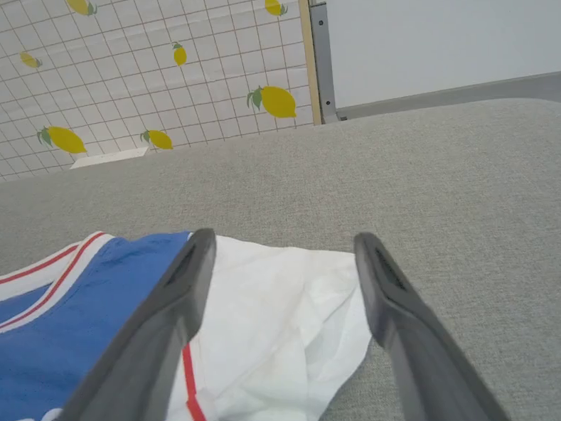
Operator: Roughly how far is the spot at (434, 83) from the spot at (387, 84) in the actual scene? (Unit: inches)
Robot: 5.6 inches
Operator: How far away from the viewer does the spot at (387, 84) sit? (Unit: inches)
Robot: 41.1 inches
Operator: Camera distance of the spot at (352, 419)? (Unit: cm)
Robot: 16.0 centimetres
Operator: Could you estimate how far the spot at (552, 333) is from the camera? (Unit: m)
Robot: 0.174 metres
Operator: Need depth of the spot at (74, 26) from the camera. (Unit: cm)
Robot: 75.6 centimetres
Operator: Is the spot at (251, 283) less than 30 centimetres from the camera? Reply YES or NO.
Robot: YES
